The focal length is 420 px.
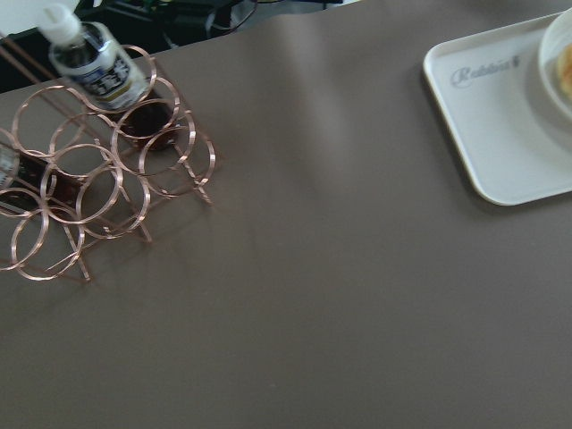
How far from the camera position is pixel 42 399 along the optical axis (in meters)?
0.475

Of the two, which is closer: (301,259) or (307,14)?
(301,259)

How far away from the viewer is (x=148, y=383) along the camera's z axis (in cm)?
46.2

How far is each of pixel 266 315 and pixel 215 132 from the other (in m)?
0.244

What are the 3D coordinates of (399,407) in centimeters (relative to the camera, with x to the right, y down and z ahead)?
(11.3, 19.2, 41.8)

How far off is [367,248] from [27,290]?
42.1cm

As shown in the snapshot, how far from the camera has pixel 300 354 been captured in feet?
1.467

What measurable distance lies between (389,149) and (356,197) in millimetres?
72

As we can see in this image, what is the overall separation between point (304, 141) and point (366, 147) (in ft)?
0.254

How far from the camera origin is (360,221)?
480mm

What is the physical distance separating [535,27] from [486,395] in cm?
44.3

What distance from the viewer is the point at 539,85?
0.495 metres

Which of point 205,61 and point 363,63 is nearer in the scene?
point 363,63

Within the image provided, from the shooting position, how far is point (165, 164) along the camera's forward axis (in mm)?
540

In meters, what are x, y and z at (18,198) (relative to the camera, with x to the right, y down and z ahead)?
(-0.310, -0.021, 0.480)

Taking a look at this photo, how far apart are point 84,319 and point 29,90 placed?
0.357 m

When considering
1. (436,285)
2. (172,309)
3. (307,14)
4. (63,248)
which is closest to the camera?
(436,285)

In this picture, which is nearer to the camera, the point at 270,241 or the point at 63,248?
the point at 270,241

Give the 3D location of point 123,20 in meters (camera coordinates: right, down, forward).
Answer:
(-0.234, -0.284, 0.598)

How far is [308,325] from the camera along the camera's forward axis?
17.89 inches

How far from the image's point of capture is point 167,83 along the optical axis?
0.560 meters

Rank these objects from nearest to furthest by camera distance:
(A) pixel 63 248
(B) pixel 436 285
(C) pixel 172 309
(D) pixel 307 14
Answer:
(B) pixel 436 285 → (C) pixel 172 309 → (A) pixel 63 248 → (D) pixel 307 14

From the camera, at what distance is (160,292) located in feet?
1.609
